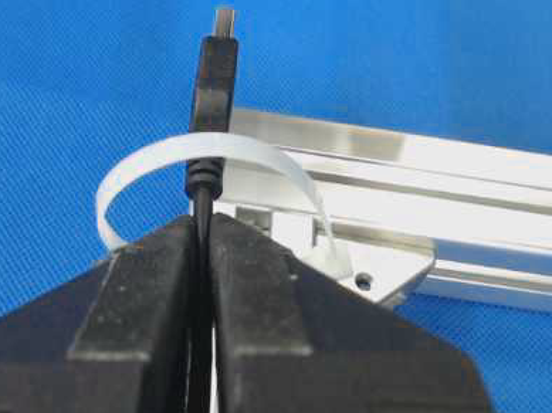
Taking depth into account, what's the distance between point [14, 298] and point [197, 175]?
8.8 centimeters
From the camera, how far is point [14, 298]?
21.4 centimeters
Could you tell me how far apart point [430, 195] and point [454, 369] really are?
12.3 centimeters
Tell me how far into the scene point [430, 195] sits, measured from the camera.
21.1 centimeters
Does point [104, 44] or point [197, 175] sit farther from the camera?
point [104, 44]
